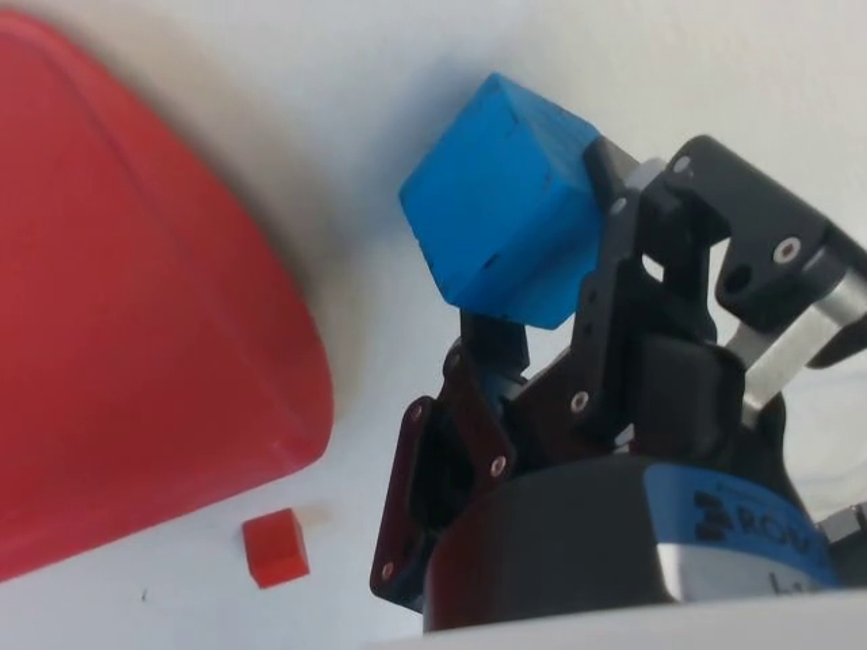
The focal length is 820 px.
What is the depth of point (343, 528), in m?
0.51
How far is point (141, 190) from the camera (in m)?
0.28
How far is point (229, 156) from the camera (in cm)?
27.8
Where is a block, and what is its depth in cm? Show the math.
Position in the image: (272, 535)
Edge pixels: (267, 515), (283, 582)
Size in the image = sqrt((283 - 267)^2 + (582 - 515)^2) = 69 px
Physical size ≈ 3.8 cm
Distance from the camera = focal length * physical size / size in the image = 820 * 3.8 / 69 = 45.2 cm
